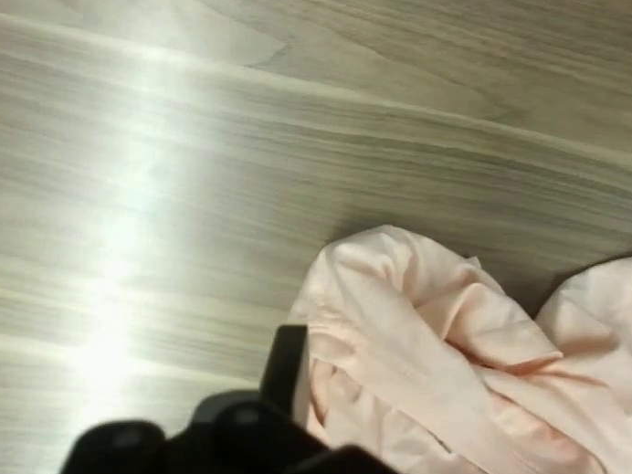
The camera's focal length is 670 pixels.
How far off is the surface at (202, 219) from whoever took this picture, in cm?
It's about 38.5 cm away.
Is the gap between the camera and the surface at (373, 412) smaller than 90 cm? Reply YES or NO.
YES.
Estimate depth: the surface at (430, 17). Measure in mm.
The depth is 385 mm.
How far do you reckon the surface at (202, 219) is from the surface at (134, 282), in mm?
Close to 52 mm.
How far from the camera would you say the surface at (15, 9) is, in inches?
Approximately 14.7 in.
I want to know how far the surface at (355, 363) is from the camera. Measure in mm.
Looks like 342 mm.
